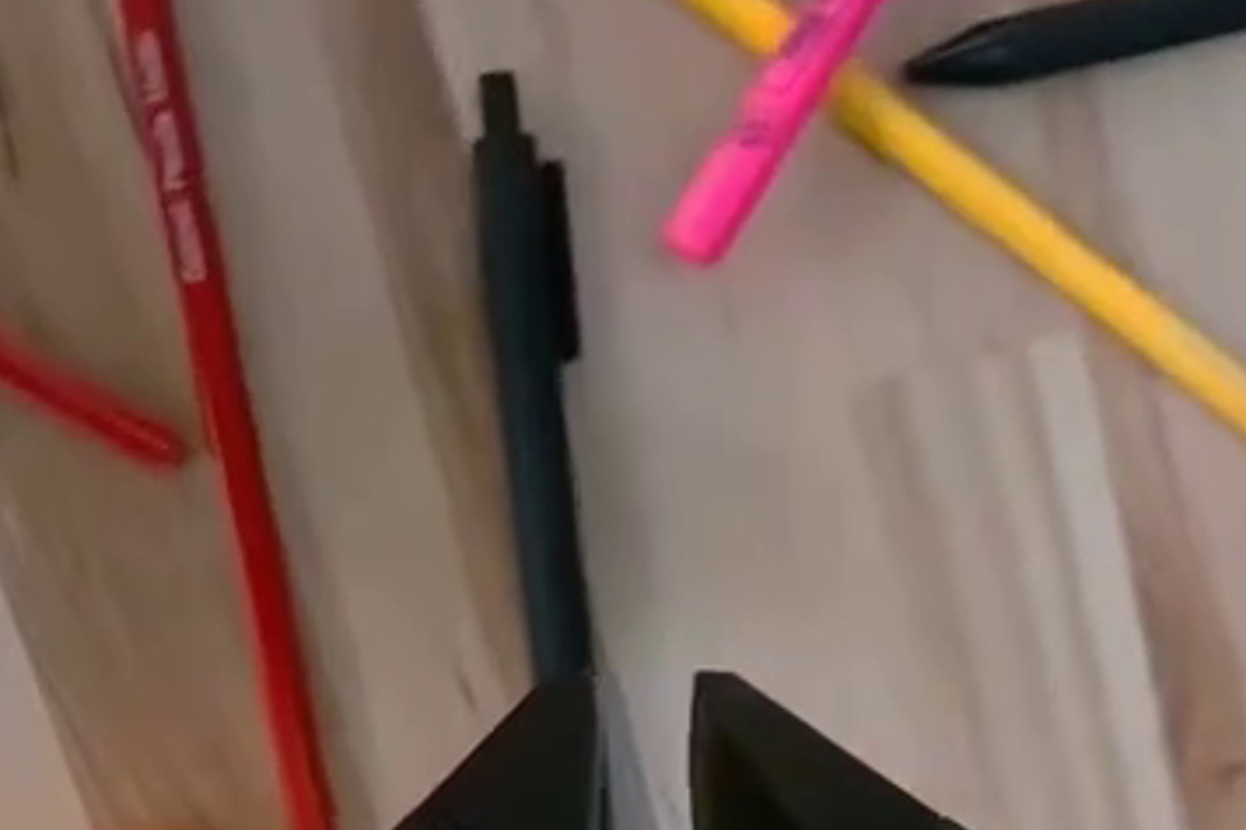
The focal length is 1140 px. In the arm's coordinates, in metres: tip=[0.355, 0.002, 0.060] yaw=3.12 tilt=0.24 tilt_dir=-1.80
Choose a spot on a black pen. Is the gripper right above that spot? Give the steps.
Black pen: at (533, 309)
Spot straight below the gripper: (600, 597)
Offset right in the picture ≈ -0.011 m
Offset up in the picture ≈ 0.045 m
Picture right, in the arm's axes = (cos(yaw), sin(yaw)) = (cos(3.12), sin(3.12)) = (-1.000, 0.022)
Picture up, in the arm's axes = (-sin(yaw), cos(yaw)) = (-0.022, -1.000)
Move = offset right × picture right + offset up × picture up = -0.011 × (-1.000, 0.022) + 0.045 × (-0.022, -1.000) = (0.010, -0.045) m
Target = tip + move = (0.355, 0.002) + (0.010, -0.045) = (0.365, -0.043) m
Length of the move = √(0.010² + (-0.045)²) = 0.046 m
Lined up (within 0.02 m)? 0.046 ≥ 0.02, so no
